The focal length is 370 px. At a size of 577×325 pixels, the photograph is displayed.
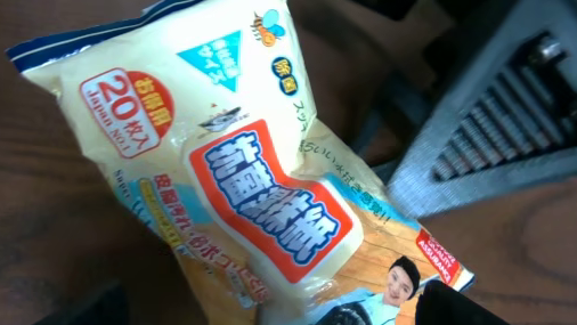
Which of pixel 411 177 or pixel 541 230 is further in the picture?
pixel 541 230

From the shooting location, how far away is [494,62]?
11.4cm

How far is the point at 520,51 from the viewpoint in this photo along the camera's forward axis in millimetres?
116

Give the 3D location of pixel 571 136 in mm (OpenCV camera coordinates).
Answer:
(89, -8, 119)

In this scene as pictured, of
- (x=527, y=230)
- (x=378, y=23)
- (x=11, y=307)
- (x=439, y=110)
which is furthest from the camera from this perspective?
(x=378, y=23)

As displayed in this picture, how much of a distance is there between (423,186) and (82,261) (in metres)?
0.15

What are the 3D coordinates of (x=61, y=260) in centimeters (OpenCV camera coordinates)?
(-10.3, 4.5, 16.1)

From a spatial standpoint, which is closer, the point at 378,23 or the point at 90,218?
the point at 90,218

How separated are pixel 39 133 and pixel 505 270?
0.28 metres

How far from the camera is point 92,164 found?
184 millimetres

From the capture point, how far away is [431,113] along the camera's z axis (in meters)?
0.12

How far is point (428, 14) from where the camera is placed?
12.80 inches

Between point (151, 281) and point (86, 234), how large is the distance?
0.04 metres

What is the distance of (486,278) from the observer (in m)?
0.23

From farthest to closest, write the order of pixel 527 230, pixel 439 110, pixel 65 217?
pixel 527 230
pixel 65 217
pixel 439 110

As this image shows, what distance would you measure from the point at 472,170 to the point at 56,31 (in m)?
0.22

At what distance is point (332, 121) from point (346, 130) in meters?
0.01

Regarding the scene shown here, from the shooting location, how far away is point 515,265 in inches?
9.72

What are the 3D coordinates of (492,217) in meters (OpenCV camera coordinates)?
(0.138, 0.037, 0.256)

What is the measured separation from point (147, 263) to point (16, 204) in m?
0.07

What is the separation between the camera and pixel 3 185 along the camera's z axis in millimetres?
166

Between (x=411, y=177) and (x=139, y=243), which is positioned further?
(x=139, y=243)

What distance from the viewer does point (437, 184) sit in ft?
0.40
